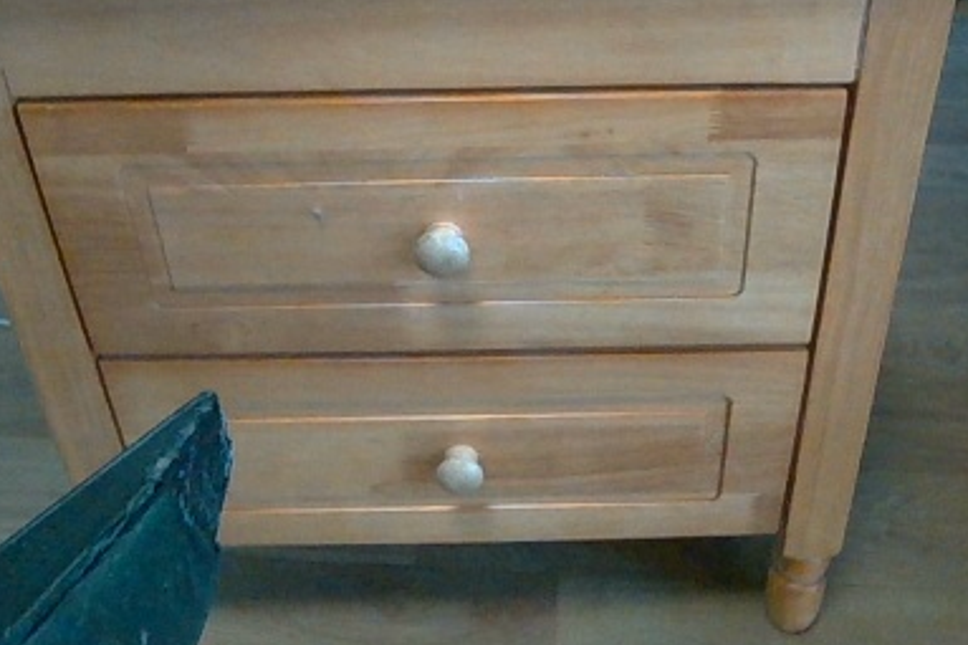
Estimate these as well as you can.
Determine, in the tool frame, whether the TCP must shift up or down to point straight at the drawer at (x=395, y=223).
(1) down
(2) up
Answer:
1
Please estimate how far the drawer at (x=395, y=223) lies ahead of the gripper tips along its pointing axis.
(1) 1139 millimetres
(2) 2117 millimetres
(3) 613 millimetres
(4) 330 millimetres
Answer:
4
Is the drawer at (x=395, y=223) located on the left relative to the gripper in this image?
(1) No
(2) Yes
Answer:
2
